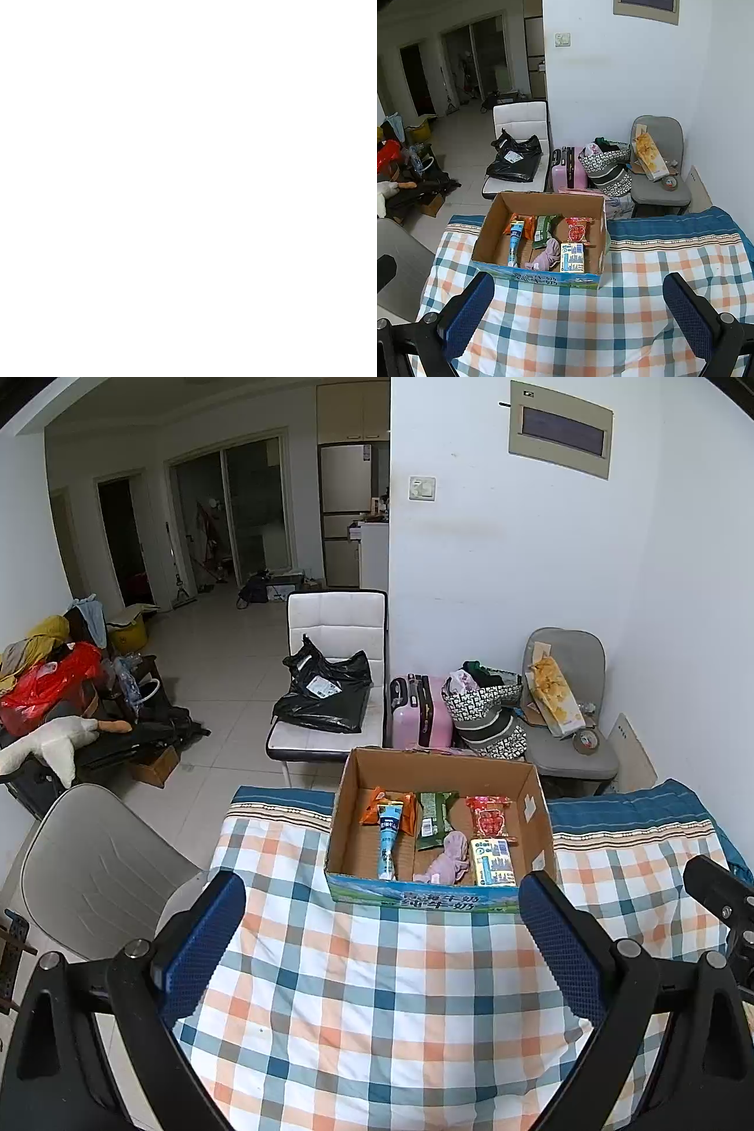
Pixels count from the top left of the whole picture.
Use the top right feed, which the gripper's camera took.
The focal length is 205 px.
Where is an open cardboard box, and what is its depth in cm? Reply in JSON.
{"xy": [486, 229], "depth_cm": 55.4}
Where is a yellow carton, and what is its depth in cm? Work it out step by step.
Position in the image: (572, 257)
Endpoints: (560, 258), (584, 258)
Apparent size = 584 - 560 = 24 px
Real size ≈ 6.2 cm
Distance from the camera = focal length * real size / apparent size = 205 * 6.2 / 24 = 53.0 cm
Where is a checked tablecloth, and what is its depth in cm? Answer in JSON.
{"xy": [580, 338], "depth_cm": 44.1}
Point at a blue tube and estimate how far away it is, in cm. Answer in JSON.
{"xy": [515, 241], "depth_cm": 57.2}
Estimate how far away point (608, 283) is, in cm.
53.8
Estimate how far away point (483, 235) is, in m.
0.535
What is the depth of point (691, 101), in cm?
105.0
